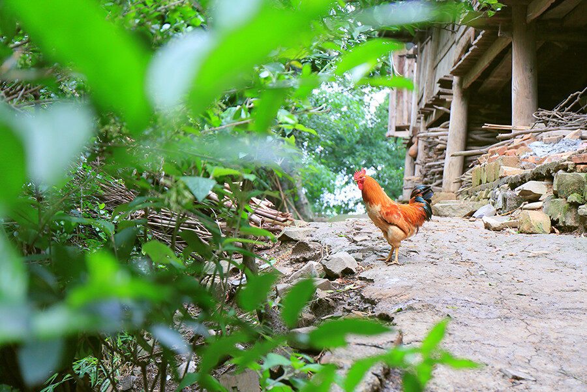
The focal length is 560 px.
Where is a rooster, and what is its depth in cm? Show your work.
Position in the image: (394, 211)
Opposite edges: (353, 178), (417, 230)
Size in the image = sqrt((417 - 353)^2 + (230 - 178)^2) = 82 px
True size ≈ 50.4 cm
Depth = focal length * true size / size in the image = 560 * 50.4 / 82 = 344.2 cm
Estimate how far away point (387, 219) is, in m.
3.28
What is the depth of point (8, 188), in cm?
108.8
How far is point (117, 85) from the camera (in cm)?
108.7
